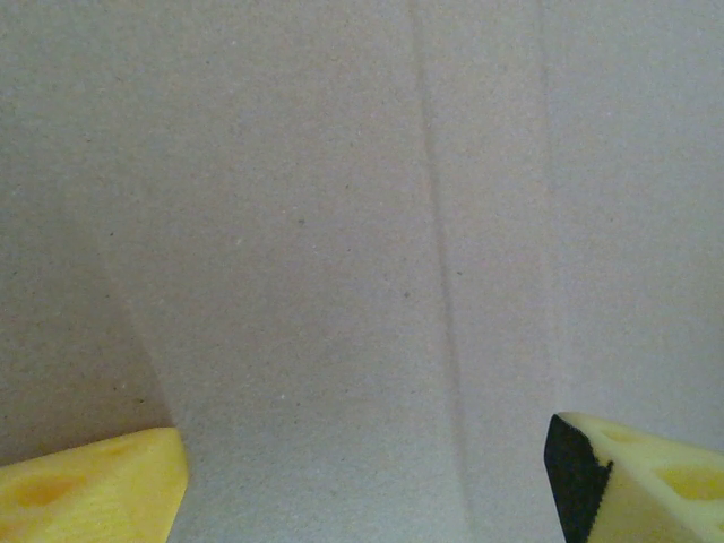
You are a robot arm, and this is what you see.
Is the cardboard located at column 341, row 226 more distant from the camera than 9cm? yes
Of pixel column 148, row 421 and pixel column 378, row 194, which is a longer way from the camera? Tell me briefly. Farther: pixel column 378, row 194
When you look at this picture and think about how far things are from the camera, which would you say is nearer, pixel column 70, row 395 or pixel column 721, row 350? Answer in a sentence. Pixel column 70, row 395 is in front.
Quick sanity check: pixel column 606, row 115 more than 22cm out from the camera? no
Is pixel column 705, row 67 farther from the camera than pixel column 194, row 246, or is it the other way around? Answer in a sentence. My answer is pixel column 705, row 67.
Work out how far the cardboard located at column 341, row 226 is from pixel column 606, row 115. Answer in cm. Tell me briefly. Straight line: 11.9cm.
